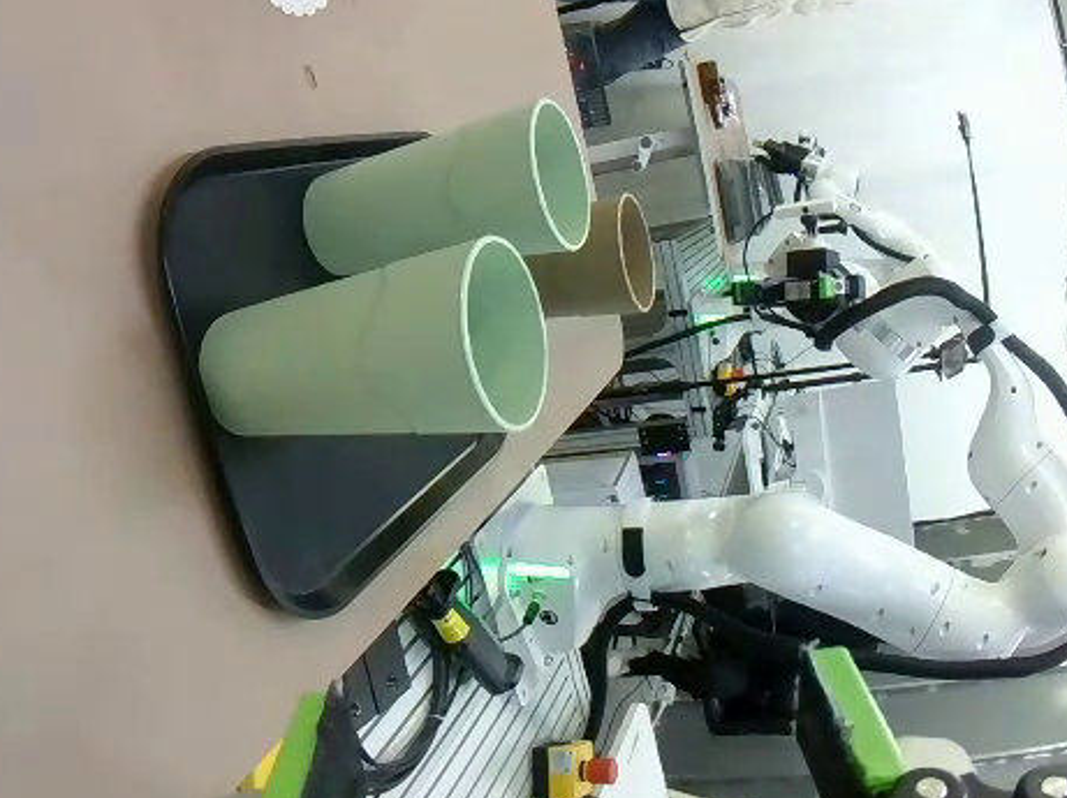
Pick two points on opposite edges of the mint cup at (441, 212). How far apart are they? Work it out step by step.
True size ≈ 17.3 cm
Edge pixels: (314, 254), (587, 165)
Size in pixels = √((587 - 314)² + (254 - 165)²) = 287 px
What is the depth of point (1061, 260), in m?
3.151
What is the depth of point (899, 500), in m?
2.321
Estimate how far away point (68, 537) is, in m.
0.302
